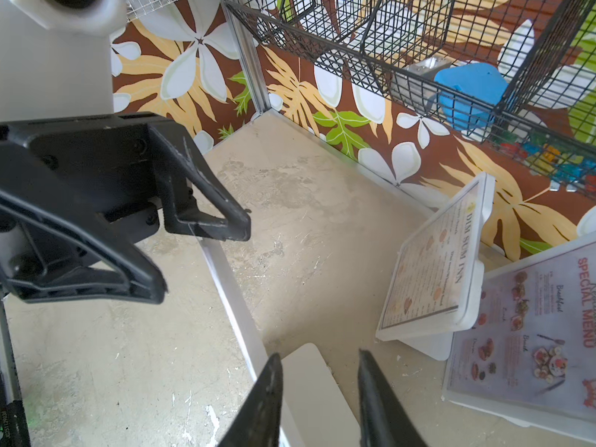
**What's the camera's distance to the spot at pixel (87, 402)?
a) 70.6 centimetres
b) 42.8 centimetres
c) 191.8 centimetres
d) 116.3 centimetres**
b) 42.8 centimetres

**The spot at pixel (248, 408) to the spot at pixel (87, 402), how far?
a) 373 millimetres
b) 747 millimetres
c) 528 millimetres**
c) 528 millimetres

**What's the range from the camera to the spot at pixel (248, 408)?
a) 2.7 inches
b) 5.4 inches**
a) 2.7 inches

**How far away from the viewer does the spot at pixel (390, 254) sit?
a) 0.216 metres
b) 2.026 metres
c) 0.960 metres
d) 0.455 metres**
d) 0.455 metres

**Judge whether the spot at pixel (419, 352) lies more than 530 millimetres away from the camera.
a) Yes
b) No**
b) No

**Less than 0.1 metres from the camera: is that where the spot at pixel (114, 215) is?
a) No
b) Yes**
a) No

